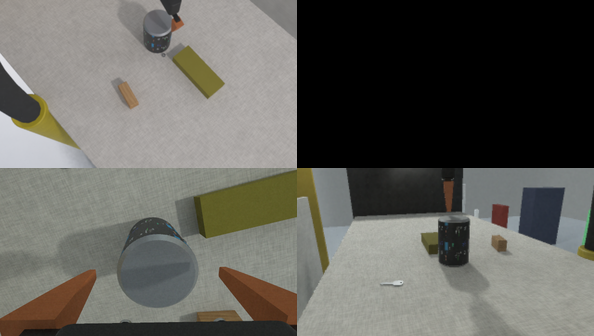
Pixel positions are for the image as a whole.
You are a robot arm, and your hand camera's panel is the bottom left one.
Taking the can seen at (156, 265) as the reference, the surface at (246, 196) is farther away by 6.1 cm.
Taking the surface at (20, 185) as the reference, the surface at (233, 313) is farther away by 6.9 cm.
Taking the block seen at (258, 202) as the reference, the surface at (103, 246) is farther away by 4.4 cm.
Taking the surface at (118, 266) as the reference, the surface at (10, 176) is farther away by 6.8 cm.
From the viewpoint of this photo, the surface at (257, 274) is 27.6 cm away.
The straight-line distance between the block seen at (258, 202) and the surface at (246, 196) is 1.8 cm.
